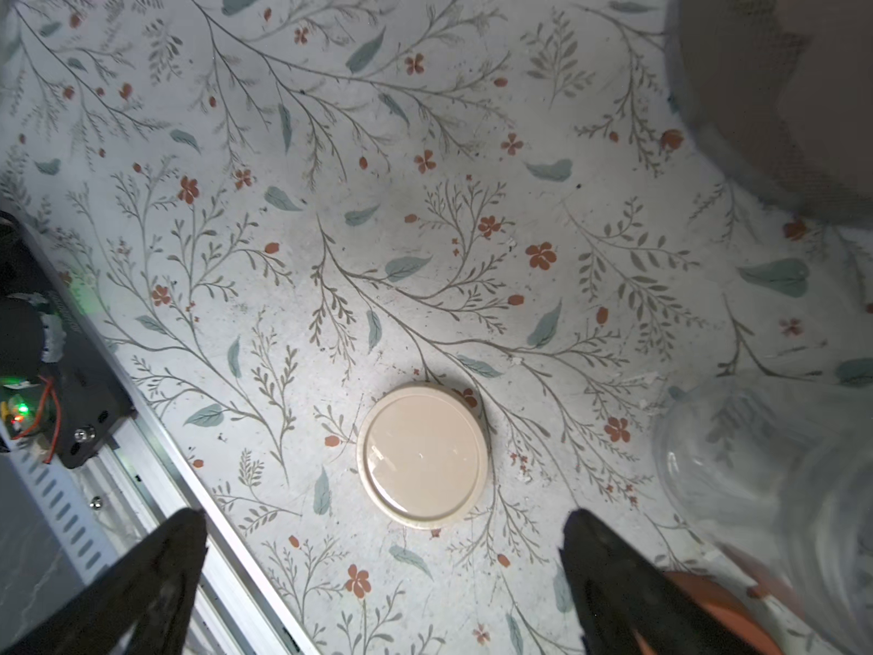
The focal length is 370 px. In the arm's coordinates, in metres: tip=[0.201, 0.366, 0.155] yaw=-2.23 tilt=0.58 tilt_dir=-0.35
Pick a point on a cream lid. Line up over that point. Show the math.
Cream lid: at (423, 462)
Going straight down, the gripper lands at: (431, 432)
Gap right in the image ≈ -0.005 m
Gap up in the image ≈ -0.018 m
Image right, in the arm's axes = (cos(yaw), sin(yaw)) = (cos(-2.23), sin(-2.23)) = (-0.612, -0.790)
Image up, in the arm's axes = (-sin(yaw), cos(yaw)) = (0.790, -0.612)
Move = gap right × image right + gap up × image up = -0.005 × (-0.612, -0.790) + (-0.018) × (0.790, -0.612) = (-0.011, 0.015) m
New position = tip + move = (0.201, 0.366) + (-0.011, 0.015) = (0.190, 0.381) m
Length of the move = √((-0.011)² + 0.015²) = 0.019 m
Already lined up (within 0.02 m)? 0.019 < 0.02, so yes
